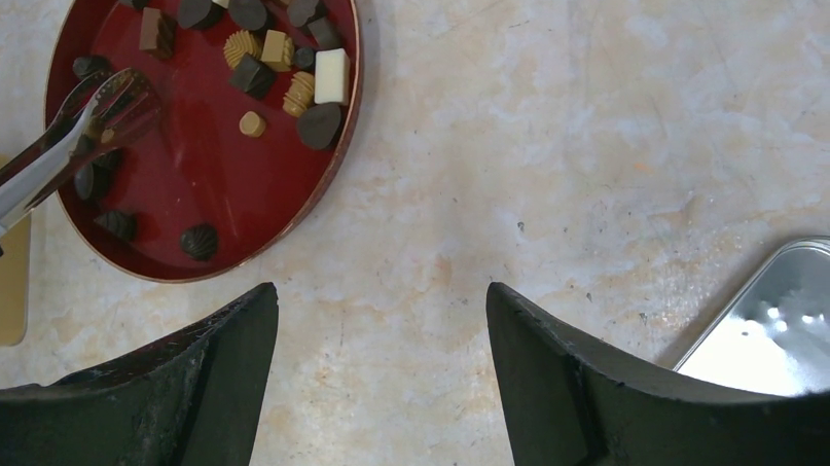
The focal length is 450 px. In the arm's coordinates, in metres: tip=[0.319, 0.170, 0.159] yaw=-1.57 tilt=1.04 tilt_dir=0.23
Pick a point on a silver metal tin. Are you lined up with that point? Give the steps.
Silver metal tin: pixel (761, 350)
Spot straight below the gripper: (466, 291)
Error right in the picture ≈ 0.153 m
Error up in the picture ≈ -0.030 m
Picture right, in the arm's axes = (cos(yaw), sin(yaw)) = (cos(-1.57), sin(-1.57)) = (0.001, -1.000)
Picture up, in the arm's axes = (-sin(yaw), cos(yaw)) = (1.000, 0.001)
Move = error right × picture right + error up × picture up = 0.153 × (0.001, -1.000) + (-0.030) × (1.000, 0.001) = (-0.030, -0.153) m
Target = tip + move = (0.319, 0.170) + (-0.030, -0.153) = (0.289, 0.017) m
Distance to move = √((-0.030)² + (-0.153)²) = 0.156 m
Lined up (within 0.02 m)? 0.156 ≥ 0.02, so no
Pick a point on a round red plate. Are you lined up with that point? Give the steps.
Round red plate: pixel (228, 180)
Spot straight below the gripper: (466, 291)
Error right in the picture ≈ -0.181 m
Error up in the picture ≈ 0.084 m
Picture right, in the arm's axes = (cos(yaw), sin(yaw)) = (cos(-1.57), sin(-1.57)) = (0.001, -1.000)
Picture up, in the arm's axes = (-sin(yaw), cos(yaw)) = (1.000, 0.001)
Move = error right × picture right + error up × picture up = -0.181 × (0.001, -1.000) + 0.084 × (1.000, 0.001) = (0.084, 0.181) m
Target = tip + move = (0.319, 0.170) + (0.084, 0.181) = (0.403, 0.351) m
Distance to move = √(0.084² + 0.181²) = 0.200 m
Lined up (within 0.02 m)? 0.200 ≥ 0.02, so no
